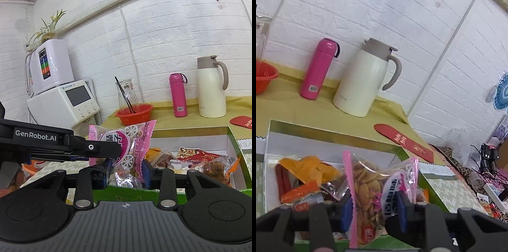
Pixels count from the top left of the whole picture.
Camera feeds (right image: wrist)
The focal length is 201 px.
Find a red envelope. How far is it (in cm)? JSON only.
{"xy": [403, 139], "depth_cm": 68.4}
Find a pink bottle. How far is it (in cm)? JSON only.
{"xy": [319, 68], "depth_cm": 55.7}
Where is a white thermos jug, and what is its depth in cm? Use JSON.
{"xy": [366, 77], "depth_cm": 60.7}
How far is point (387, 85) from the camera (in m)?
0.621
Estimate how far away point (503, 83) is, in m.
1.088
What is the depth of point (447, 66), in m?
0.839
